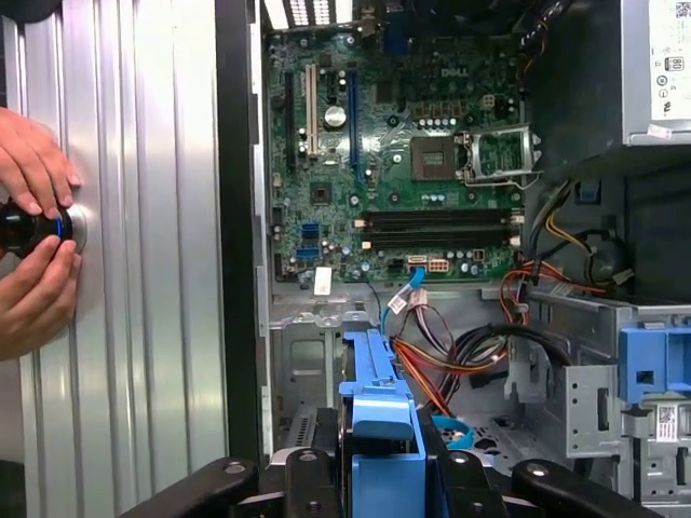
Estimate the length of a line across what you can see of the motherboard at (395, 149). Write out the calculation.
True size ≈ 23.0 cm
Endpoints: (394, 40), (397, 280)
Size in the image = sqrt((397 - 394)^2 + (280 - 40)^2) = 240 px
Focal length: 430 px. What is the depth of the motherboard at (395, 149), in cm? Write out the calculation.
Distance from the camera = focal length * true size / size in the image = 430 * 23.0 / 240 = 41.2 cm
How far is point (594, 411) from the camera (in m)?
0.274
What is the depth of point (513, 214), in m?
0.402
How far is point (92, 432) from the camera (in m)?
0.443
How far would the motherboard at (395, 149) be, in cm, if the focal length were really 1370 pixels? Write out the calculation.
Distance from the camera = focal length * true size / size in the image = 1370 * 23.0 / 240 = 131.3 cm
